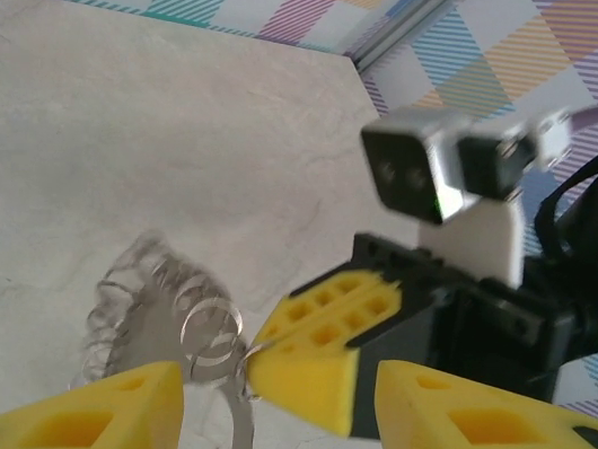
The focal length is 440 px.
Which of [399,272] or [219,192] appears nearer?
[399,272]

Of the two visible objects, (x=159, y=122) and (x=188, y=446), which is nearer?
(x=188, y=446)

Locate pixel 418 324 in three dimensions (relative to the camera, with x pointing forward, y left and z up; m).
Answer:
(0.160, -0.042, -0.035)

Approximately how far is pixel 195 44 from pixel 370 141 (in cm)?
39.2

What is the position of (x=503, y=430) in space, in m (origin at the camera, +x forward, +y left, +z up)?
(0.073, -0.033, -0.033)

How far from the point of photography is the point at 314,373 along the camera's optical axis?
151 mm

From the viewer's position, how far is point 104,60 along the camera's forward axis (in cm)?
40.8

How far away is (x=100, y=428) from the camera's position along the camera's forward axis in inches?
2.73

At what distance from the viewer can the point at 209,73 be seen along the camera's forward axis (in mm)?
500

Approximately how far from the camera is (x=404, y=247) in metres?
0.210

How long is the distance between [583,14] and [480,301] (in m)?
0.609

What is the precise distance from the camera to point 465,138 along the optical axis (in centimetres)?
16.2

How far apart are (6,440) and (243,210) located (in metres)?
0.390

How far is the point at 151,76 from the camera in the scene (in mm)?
441

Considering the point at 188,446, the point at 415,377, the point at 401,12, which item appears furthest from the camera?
the point at 401,12

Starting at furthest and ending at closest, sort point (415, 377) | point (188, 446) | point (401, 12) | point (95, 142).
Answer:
point (401, 12) → point (95, 142) → point (188, 446) → point (415, 377)

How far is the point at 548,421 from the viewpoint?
0.068 m

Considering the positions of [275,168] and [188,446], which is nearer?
[188,446]

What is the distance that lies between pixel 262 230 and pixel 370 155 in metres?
0.272

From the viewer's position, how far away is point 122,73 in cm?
41.6

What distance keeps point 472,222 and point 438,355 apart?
56 mm

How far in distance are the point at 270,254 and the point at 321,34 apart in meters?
0.411

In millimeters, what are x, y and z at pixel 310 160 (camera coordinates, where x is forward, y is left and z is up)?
(560, -14, 80)
